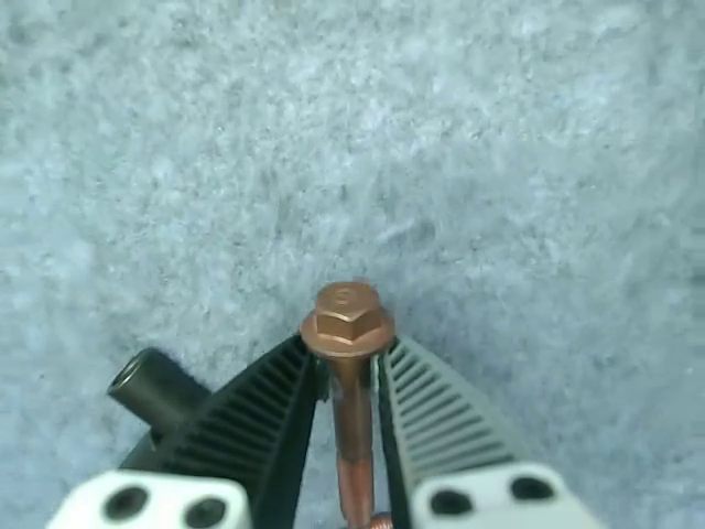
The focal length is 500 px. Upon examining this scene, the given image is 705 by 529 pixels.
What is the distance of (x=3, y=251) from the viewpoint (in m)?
0.14

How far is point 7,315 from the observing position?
0.504 ft

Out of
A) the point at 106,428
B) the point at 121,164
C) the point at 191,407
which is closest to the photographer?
the point at 121,164

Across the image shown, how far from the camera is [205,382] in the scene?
161 mm

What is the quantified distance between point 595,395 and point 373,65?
0.383 ft

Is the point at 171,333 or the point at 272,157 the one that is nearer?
the point at 272,157

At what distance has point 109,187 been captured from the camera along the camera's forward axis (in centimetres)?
13.3

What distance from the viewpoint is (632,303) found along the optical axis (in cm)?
13.7

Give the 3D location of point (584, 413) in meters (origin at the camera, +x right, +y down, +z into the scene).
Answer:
(0.073, 0.047, 0.156)

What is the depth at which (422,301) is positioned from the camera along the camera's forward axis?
0.14m

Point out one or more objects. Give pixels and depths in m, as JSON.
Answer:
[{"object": "copper bolt", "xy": [349, 322], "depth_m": 0.106}, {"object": "loose black sleeve", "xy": [149, 386], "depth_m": 0.147}, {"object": "grey tabletop", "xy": [496, 165], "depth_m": 0.123}]

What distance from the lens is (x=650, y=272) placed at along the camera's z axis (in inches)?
5.23

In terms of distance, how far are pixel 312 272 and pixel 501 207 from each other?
5.4cm

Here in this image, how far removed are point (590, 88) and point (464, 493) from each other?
3.62 inches

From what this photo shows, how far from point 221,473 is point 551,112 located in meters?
0.10

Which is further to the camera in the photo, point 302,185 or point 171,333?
point 171,333

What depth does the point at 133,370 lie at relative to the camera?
145 mm

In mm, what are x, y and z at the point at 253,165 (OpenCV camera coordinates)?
(-25, -25, 127)
